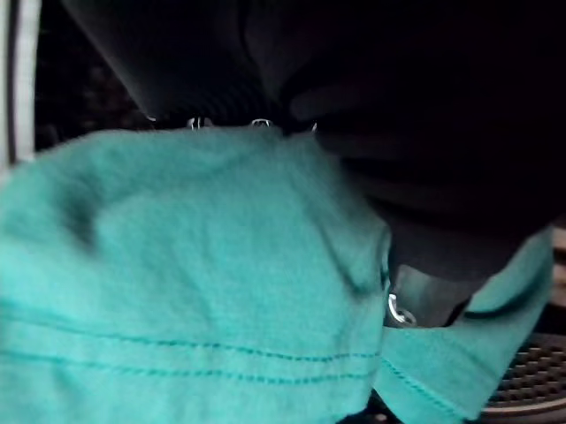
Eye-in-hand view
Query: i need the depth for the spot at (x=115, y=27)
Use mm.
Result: 101 millimeters
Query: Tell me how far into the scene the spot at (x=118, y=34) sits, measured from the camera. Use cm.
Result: 10.3 centimeters
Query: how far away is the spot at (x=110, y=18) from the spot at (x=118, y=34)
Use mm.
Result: 5 millimeters
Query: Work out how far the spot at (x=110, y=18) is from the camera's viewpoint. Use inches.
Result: 3.9 inches
